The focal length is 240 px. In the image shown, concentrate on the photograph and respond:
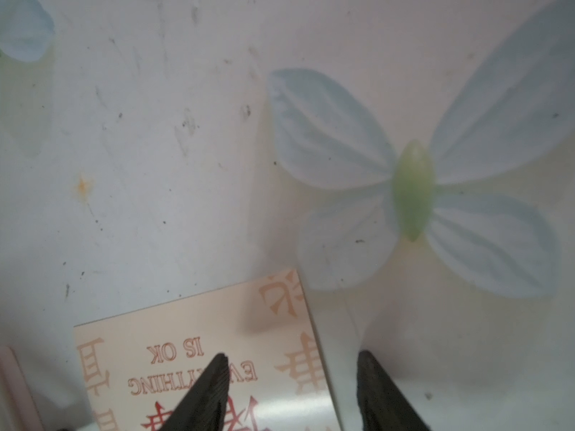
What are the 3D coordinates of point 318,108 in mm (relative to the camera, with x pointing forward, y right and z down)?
(98, 12, -40)

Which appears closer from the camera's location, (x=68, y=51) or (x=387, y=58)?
(x=387, y=58)

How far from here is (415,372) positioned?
0.093m

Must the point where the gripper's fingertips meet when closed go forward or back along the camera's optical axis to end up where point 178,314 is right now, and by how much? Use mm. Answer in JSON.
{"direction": "forward", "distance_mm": 31}

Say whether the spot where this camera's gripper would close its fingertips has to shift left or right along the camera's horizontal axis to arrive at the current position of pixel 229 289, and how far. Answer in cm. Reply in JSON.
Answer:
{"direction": "left", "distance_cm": 3.0}

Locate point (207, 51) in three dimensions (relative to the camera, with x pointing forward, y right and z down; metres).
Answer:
(0.111, -0.035, -0.068)

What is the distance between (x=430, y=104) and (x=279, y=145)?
0.058 meters

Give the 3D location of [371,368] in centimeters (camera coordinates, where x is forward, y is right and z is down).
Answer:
(8.0, 2.9, 4.9)

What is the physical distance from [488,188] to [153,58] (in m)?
0.151

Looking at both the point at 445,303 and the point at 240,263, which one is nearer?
the point at 445,303

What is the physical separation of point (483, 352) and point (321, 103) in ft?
0.351

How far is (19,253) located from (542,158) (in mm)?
270

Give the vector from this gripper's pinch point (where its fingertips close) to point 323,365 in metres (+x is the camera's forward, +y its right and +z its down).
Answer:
(0.010, 0.014, 0.007)

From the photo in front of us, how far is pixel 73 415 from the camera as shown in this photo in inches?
6.01

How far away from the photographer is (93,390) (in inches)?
5.74

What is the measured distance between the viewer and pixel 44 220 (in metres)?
0.148

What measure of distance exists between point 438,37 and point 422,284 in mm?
83

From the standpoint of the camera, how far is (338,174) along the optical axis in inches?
3.83

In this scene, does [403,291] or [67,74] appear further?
[67,74]

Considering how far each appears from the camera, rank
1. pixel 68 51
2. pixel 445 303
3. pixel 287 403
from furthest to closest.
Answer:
pixel 68 51 > pixel 287 403 > pixel 445 303

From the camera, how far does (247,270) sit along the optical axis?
11.1 centimetres

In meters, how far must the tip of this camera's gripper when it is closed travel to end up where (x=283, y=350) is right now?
0.016

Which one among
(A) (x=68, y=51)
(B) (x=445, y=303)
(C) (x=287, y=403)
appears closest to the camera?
(B) (x=445, y=303)

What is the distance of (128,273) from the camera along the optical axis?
0.132 metres

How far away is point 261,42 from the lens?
0.340 ft

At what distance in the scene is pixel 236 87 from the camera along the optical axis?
4.25 inches

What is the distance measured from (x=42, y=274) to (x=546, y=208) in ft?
0.828
